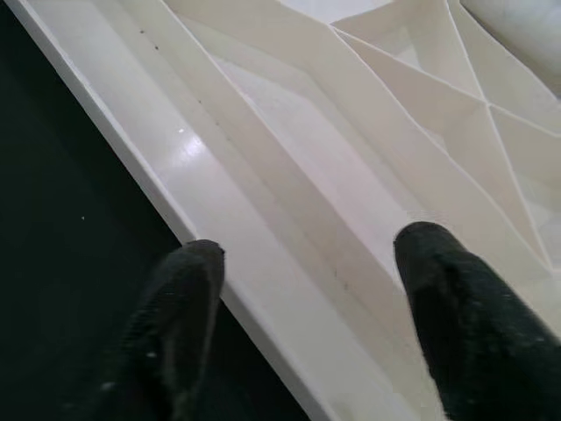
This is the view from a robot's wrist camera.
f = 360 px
[request] Need depth of point <389, 196> from the camera. (Unit: millimeters) No need to be exact.
[reply] Approximately 178 mm
[request] Need depth of point <124, 32> from the camera. (Unit: millimeters) No need to be exact.
[reply] Approximately 170 mm
[request] Need depth of point <383, 192> from the camera. (Unit: millimeters) No need to be exact.
[reply] Approximately 178 mm
[request] Need depth of point <193, 42> from the camera. (Unit: millimeters) No need to be exact.
[reply] Approximately 161 mm
[request] Need depth of point <436, 65> from the camera. (Unit: millimeters) No need to be exact.
[reply] Approximately 211 mm
[request] Need depth of point <117, 253> from the camera. (Unit: millimeters) No need to be exact.
[reply] Approximately 142 mm
[request] Could you work out the distance between point <389, 196> and point <383, 192> in millimeters? No need to be exact.
[reply] Approximately 4 mm
